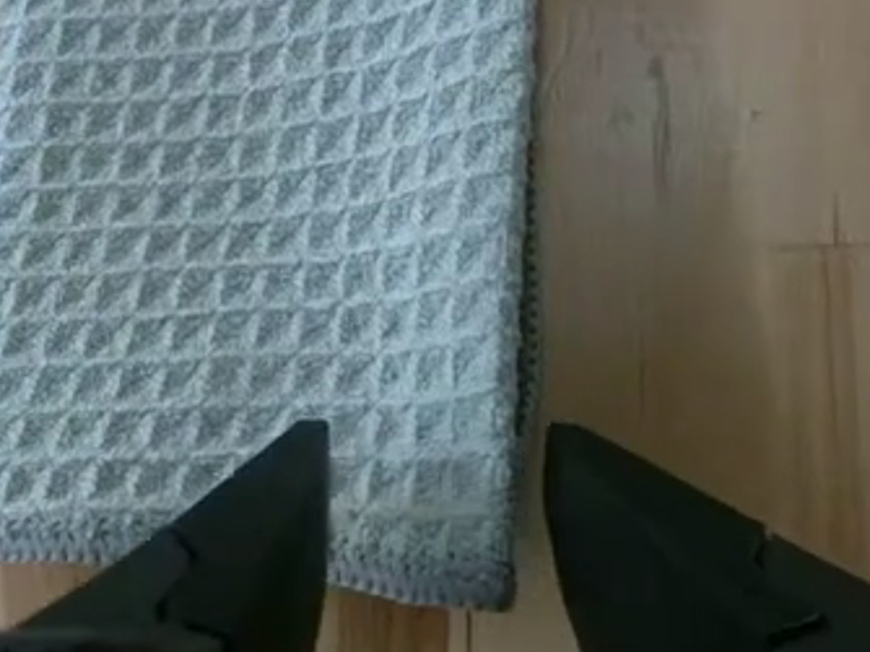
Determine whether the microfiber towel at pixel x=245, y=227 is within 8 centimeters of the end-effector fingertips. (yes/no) Yes
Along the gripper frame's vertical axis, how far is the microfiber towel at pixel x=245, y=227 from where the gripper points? Up: 2.4 centimeters
